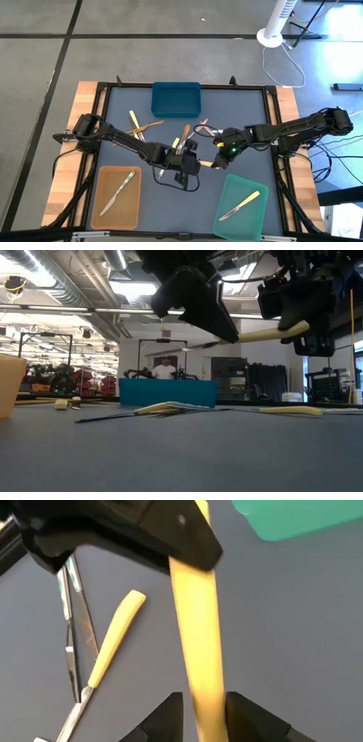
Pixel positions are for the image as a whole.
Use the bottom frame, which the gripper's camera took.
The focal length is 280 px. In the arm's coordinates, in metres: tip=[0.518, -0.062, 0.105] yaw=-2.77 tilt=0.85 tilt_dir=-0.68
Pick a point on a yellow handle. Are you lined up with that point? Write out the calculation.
Yellow handle: at (195, 627)
Spot straight below the gripper: (203, 702)
Offset right in the image ≈ 0.005 m (measured parallel to the ground, though from here the point appears left of the landing spot)
Offset up in the image ≈ 0.025 m
Image right, in the arm's axes = (cos(yaw), sin(yaw)) = (cos(-2.77), sin(-2.77)) = (-0.932, -0.363)
Image up, in the arm's axes = (-sin(yaw), cos(yaw)) = (0.363, -0.932)
Move = offset right × image right + offset up × image up = 0.005 × (-0.932, -0.363) + 0.025 × (0.363, -0.932) = (0.004, -0.025) m
Goal = tip + move = (0.518, -0.062) + (0.004, -0.025) = (0.522, -0.087) m
Distance to move = √(0.004² + (-0.025)²) = 0.025 m
Lined up (within 0.02 m)? 0.025 ≥ 0.02, so no
